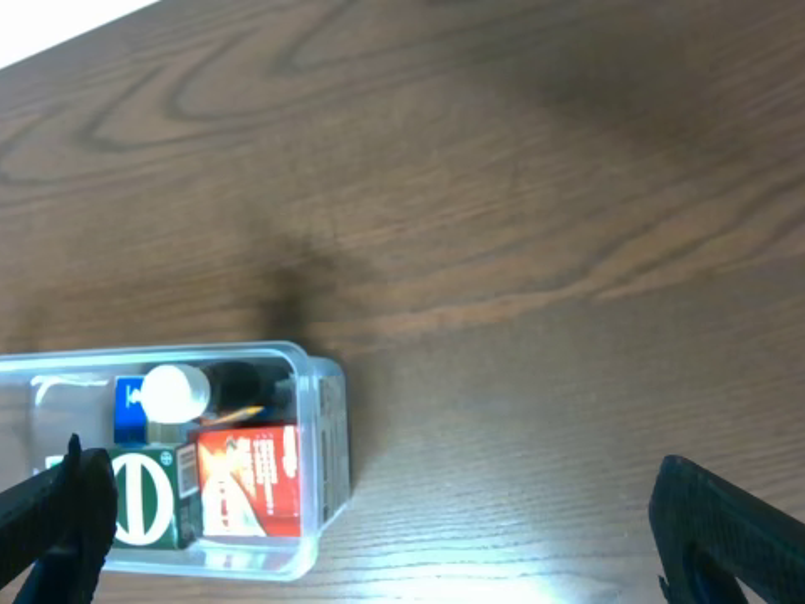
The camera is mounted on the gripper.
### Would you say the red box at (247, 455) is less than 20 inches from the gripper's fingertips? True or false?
True

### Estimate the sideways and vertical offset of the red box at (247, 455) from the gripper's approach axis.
Left: 3.4 inches / down: 6.2 inches

